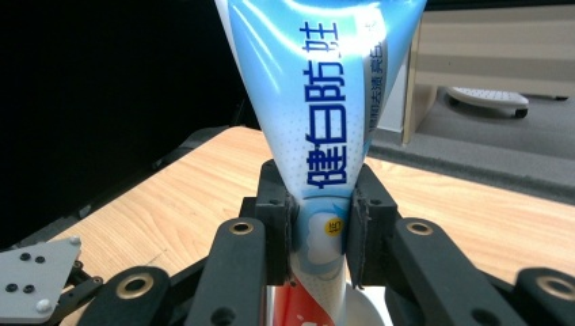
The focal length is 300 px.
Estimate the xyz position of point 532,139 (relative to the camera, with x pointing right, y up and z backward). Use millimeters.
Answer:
(1163, 111, -1387)

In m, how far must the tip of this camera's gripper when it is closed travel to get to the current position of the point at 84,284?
0.235

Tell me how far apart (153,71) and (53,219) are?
0.740 m

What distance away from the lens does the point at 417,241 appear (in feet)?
0.214

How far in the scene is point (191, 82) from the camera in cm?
148.6

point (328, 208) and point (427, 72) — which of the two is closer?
point (328, 208)

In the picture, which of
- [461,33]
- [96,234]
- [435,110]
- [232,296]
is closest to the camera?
[232,296]

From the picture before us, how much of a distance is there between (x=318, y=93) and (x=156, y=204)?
15.11 inches

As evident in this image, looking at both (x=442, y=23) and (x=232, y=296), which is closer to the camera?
(x=232, y=296)

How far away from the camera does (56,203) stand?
1.186 m

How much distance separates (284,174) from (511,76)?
1395mm

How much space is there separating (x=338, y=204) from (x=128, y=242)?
344mm

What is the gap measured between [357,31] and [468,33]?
4.407 feet

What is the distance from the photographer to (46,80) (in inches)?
39.61

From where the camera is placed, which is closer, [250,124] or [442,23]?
[442,23]

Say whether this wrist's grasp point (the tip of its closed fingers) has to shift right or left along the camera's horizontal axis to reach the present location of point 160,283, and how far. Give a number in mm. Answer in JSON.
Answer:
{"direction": "left", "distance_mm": 34}

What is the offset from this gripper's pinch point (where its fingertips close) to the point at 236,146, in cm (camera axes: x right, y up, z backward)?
(-9.5, 3.5, -39.5)

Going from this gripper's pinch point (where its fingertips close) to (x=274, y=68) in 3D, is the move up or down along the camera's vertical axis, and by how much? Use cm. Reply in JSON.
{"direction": "up", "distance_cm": 3.0}

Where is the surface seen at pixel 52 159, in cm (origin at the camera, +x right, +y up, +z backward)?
(-88.1, 1.2, -109.7)

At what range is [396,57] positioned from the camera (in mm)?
75

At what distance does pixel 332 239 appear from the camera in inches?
3.34

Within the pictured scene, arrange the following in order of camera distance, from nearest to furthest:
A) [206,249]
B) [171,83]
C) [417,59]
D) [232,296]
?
[232,296], [206,249], [417,59], [171,83]

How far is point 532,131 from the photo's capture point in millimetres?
1442

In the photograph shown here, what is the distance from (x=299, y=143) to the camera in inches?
3.00

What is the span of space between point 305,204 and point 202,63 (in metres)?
1.573

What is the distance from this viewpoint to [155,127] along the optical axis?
4.640 feet

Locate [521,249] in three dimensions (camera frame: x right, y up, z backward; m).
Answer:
(0.217, -0.080, -0.270)
